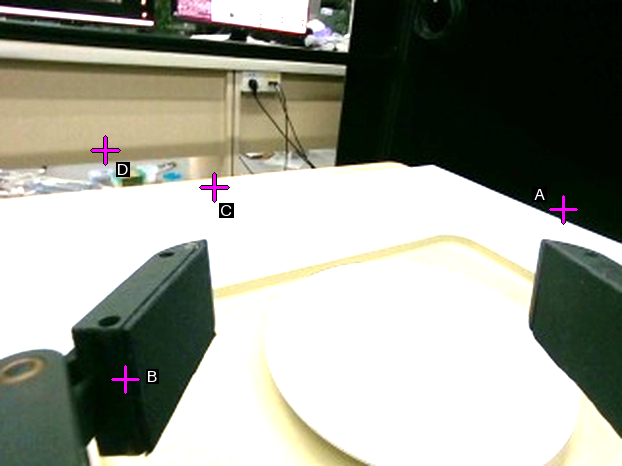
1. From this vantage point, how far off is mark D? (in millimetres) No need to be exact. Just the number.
1511
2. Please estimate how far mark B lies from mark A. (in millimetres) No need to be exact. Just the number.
1309
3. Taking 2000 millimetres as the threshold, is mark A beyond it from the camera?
no
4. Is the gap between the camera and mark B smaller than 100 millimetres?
yes
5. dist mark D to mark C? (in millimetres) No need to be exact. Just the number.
1050
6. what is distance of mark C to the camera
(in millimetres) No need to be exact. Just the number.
652
